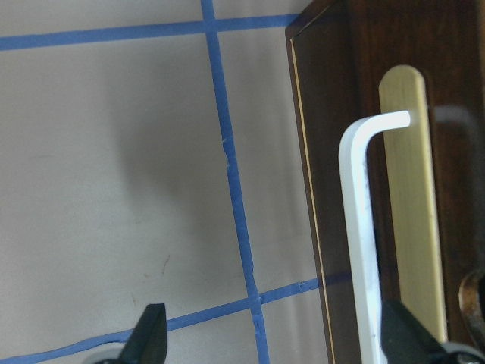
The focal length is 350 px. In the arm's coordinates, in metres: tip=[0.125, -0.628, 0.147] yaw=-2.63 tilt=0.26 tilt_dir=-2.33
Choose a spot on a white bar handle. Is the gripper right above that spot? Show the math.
White bar handle: pixel (352, 151)
Going straight down, the gripper lands at: (218, 244)
Offset right in the picture ≈ 0.034 m
Offset up in the picture ≈ 0.071 m
Picture right, in the arm's axes = (cos(yaw), sin(yaw)) = (cos(-2.63), sin(-2.63)) = (-0.872, -0.490)
Picture up, in the arm's axes = (-sin(yaw), cos(yaw)) = (0.490, -0.872)
Move = offset right * picture right + offset up * picture up = 0.034 * (-0.872, -0.490) + 0.071 * (0.490, -0.872) = (0.005, -0.079) m
Target = tip + move = (0.125, -0.628) + (0.005, -0.079) = (0.130, -0.707) m
Distance to move = sqrt(0.005^2 + (-0.079)^2) = 0.079 m
Lined up (within 0.02 m)? 0.079 >= 0.02, so no
